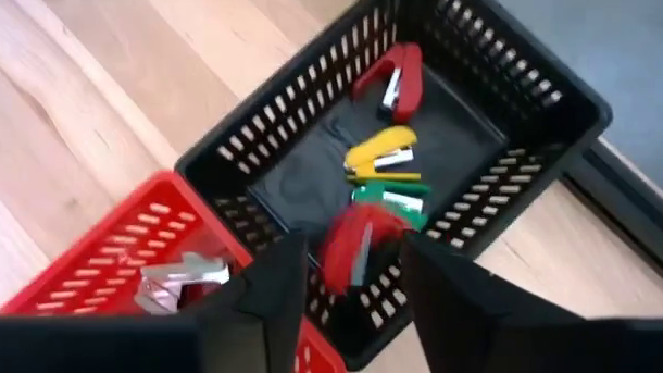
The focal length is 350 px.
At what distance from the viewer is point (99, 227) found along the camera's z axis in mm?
142

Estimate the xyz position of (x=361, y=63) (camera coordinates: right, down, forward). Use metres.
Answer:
(0.016, -0.065, 0.189)

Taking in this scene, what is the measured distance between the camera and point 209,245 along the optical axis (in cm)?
19.1

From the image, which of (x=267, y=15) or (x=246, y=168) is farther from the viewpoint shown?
(x=267, y=15)

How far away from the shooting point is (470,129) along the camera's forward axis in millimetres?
199

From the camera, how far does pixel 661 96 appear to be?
20.5 centimetres

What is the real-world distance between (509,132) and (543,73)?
0.043 m

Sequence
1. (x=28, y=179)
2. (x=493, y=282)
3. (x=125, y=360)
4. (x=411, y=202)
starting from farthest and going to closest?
1. (x=28, y=179)
2. (x=411, y=202)
3. (x=493, y=282)
4. (x=125, y=360)

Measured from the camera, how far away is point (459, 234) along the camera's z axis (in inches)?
6.28

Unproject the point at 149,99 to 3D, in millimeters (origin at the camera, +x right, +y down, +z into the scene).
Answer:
(-108, -52, 207)

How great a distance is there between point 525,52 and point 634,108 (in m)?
0.100

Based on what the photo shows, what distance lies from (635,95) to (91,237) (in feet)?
0.949

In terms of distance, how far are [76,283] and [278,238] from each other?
93 millimetres

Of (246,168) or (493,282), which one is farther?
(246,168)

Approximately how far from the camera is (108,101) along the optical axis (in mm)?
206

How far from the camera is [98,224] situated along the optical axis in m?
0.143

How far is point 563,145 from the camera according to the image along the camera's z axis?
0.518 feet

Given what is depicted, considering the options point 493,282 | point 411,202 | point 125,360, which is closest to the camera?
point 125,360

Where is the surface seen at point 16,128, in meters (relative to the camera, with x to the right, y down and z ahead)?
(-0.188, -0.034, 0.204)

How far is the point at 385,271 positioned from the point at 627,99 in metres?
0.172

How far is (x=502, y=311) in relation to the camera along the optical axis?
6.1 centimetres

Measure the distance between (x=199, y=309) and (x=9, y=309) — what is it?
0.137 m

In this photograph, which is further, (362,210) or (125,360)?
(362,210)
